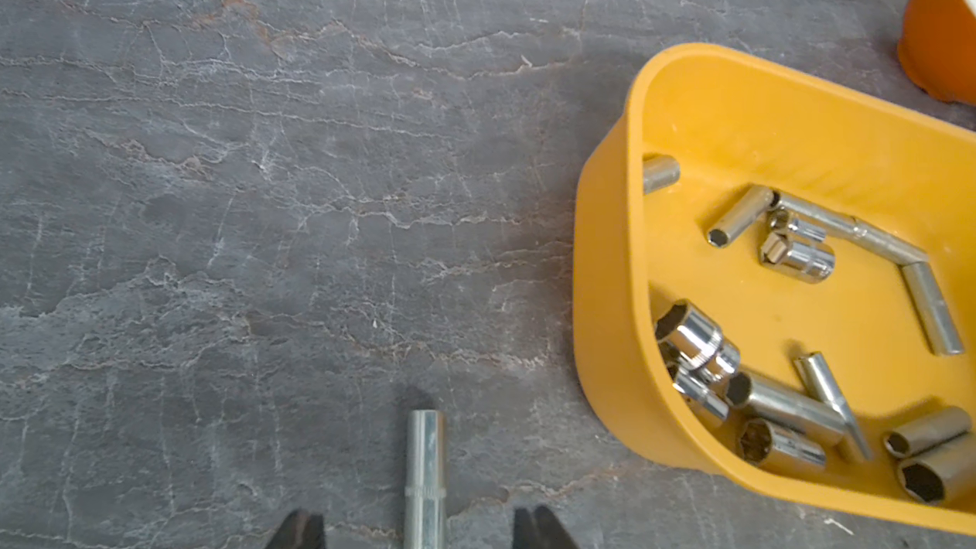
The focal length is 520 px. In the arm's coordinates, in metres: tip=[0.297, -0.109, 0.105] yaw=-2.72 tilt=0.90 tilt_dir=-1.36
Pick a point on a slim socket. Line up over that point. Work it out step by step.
Slim socket: at (425, 486)
Going straight down, the gripper lands at: (344, 501)
Error right in the image ≈ 0.026 m
Error up in the image ≈ 0.005 m
Image right, in the arm's axes = (cos(yaw), sin(yaw)) = (cos(-2.72), sin(-2.72)) = (-0.912, -0.409)
Image up, in the arm's axes = (-sin(yaw), cos(yaw)) = (0.409, -0.912)
Move = error right · image right + error up · image up = 0.026 · (-0.912, -0.409) + 0.005 · (0.409, -0.912) = (-0.022, -0.015) m
Target = tip + move = (0.297, -0.109) + (-0.022, -0.015) = (0.275, -0.124) m
Distance to move = √((-0.022)² + (-0.015)²) = 0.027 m
Lined up before moving (within 0.02 m)? 0.027 ≥ 0.02, so no
